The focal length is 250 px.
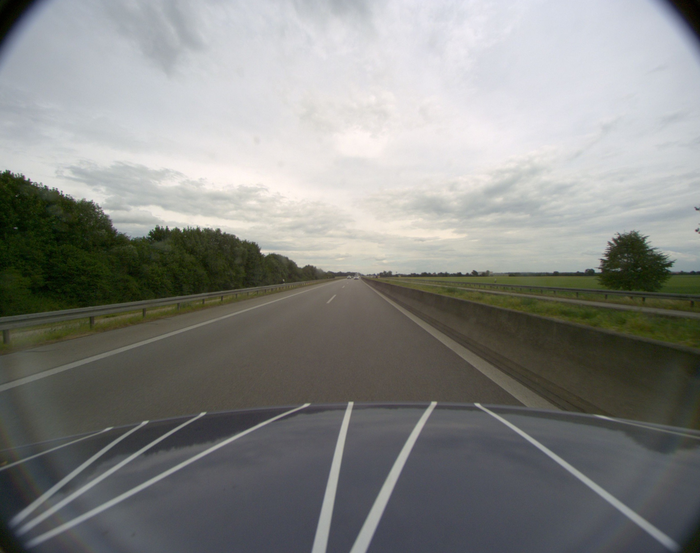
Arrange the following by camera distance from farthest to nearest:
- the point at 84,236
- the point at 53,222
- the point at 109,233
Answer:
the point at 109,233
the point at 84,236
the point at 53,222

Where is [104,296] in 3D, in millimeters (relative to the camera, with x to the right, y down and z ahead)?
(-30764, 2161, 30679)

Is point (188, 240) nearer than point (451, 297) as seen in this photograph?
No

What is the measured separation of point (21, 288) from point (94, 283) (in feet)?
21.7

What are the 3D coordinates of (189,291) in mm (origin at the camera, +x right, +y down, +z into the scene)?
(-29554, 2250, 44861)

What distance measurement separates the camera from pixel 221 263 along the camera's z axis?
54.3 metres

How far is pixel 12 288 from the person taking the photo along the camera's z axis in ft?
67.3

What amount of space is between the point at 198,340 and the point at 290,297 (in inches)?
509

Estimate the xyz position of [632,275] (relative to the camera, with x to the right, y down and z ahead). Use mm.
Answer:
(26383, -350, 23073)

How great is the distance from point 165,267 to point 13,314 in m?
21.7

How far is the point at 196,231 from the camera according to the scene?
178ft

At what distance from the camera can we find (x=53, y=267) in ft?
87.4

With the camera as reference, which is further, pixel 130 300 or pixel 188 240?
pixel 188 240

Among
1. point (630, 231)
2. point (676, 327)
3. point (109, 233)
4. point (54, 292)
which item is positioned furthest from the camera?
point (109, 233)

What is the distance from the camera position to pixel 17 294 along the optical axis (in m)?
21.2

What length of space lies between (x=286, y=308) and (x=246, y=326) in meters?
4.56

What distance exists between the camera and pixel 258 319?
32.6 ft

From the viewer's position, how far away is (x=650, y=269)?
75.0 feet

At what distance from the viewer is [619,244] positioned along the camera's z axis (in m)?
24.3

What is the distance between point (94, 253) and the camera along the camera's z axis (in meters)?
32.6

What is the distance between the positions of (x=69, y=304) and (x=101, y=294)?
9.99ft

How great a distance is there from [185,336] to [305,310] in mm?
5608
